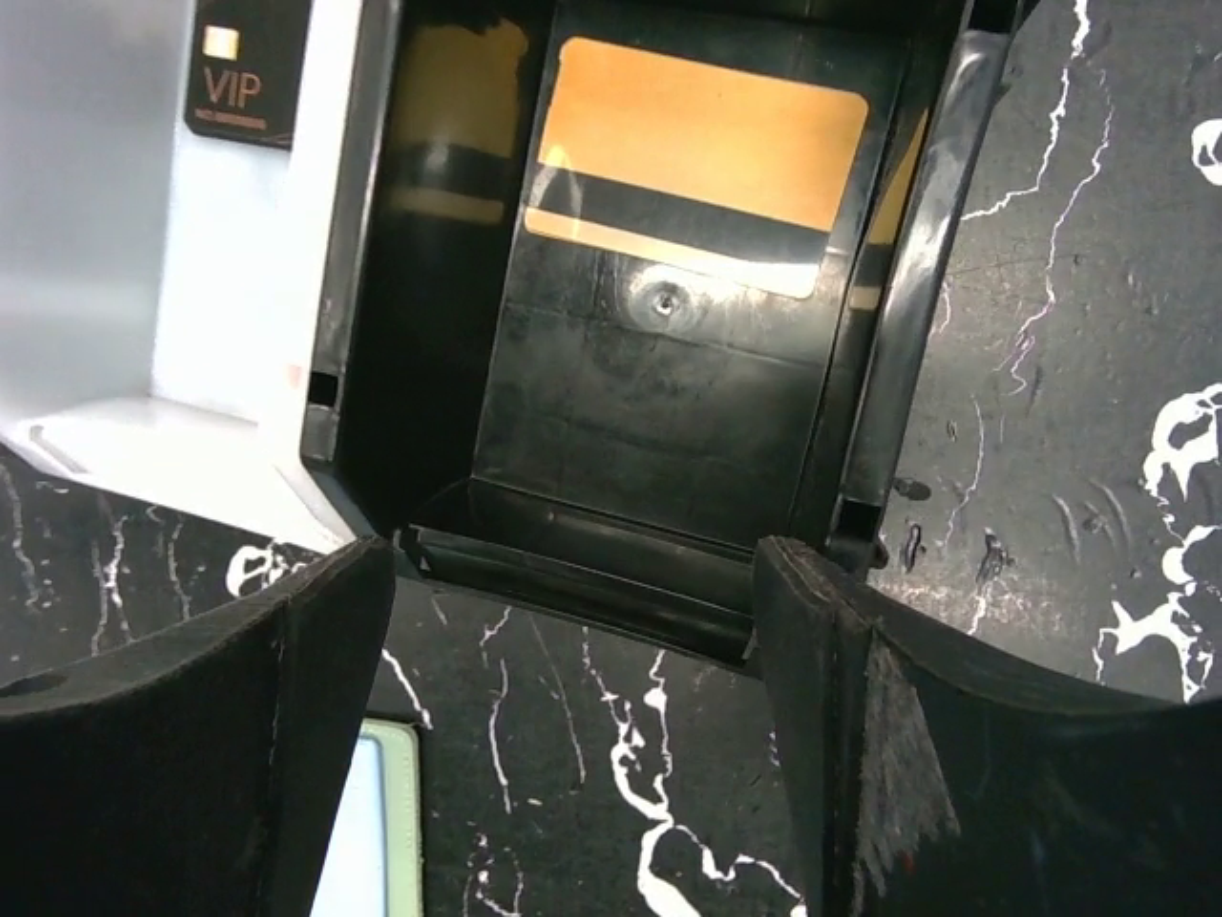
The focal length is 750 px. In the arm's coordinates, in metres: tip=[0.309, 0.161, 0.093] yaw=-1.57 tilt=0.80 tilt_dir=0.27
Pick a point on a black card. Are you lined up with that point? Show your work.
Black card: at (249, 42)
Spot straight below the gripper: (646, 494)
Gap right in the picture ≈ -0.126 m
Gap up in the picture ≈ 0.138 m
Picture right, in the arm's axes = (cos(yaw), sin(yaw)) = (cos(-1.57), sin(-1.57)) = (0.001, -1.000)
Picture up, in the arm's axes = (-sin(yaw), cos(yaw)) = (1.000, 0.001)
Move = gap right × picture right + gap up × picture up = -0.126 × (0.001, -1.000) + 0.138 × (1.000, 0.001) = (0.138, 0.126) m
Goal = tip + move = (0.309, 0.161) + (0.138, 0.126) = (0.447, 0.287) m
Distance to move = √(0.138² + 0.126²) = 0.187 m
Lined up (within 0.02 m)? 0.187 ≥ 0.02, so no
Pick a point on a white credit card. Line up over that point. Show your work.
White credit card: at (371, 870)
Spot straight below the gripper: (646, 494)
Gap right in the picture ≈ -0.096 m
Gap up in the picture ≈ -0.138 m
Picture right, in the arm's axes = (cos(yaw), sin(yaw)) = (cos(-1.57), sin(-1.57)) = (0.001, -1.000)
Picture up, in the arm's axes = (-sin(yaw), cos(yaw)) = (1.000, 0.001)
Move = gap right × picture right + gap up × picture up = -0.096 × (0.001, -1.000) + (-0.138) × (1.000, 0.001) = (-0.138, 0.096) m
Goal = tip + move = (0.309, 0.161) + (-0.138, 0.096) = (0.171, 0.257) m
Distance to move = √((-0.138)² + 0.096²) = 0.168 m
Already lined up (within 0.02 m)? 0.168 ≥ 0.02, so no
